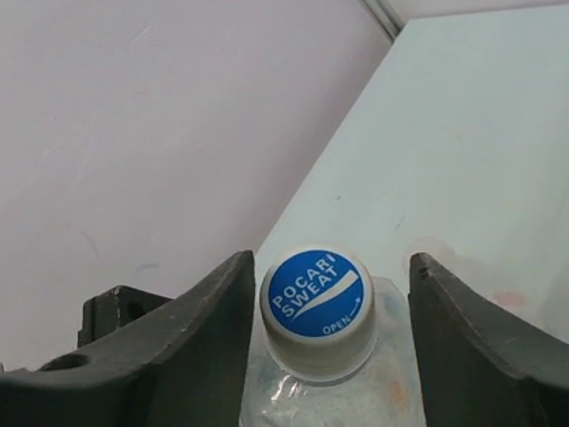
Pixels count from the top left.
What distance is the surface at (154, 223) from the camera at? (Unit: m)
0.833 m
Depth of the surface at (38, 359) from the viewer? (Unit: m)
0.786 m
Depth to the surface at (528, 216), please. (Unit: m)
0.569 m
